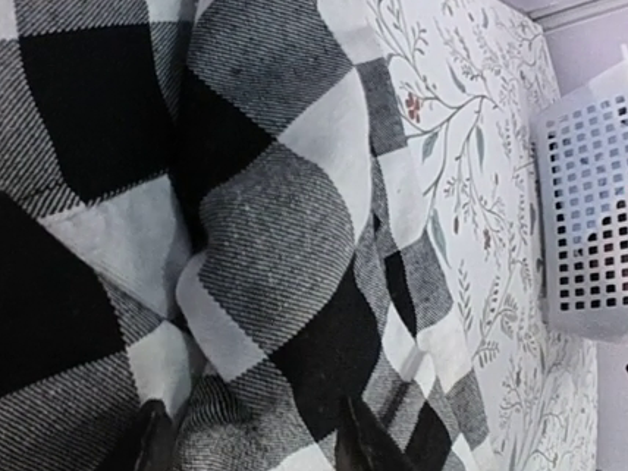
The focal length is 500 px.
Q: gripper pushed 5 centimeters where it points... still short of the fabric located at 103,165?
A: No.
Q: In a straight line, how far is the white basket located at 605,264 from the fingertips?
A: 13.4 inches.
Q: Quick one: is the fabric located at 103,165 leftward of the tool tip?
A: Yes.
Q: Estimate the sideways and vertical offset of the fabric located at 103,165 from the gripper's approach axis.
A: 1.3 inches to the left / 1.6 inches up.
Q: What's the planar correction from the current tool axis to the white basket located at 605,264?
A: 10.4 inches to the right / 4.4 inches down.
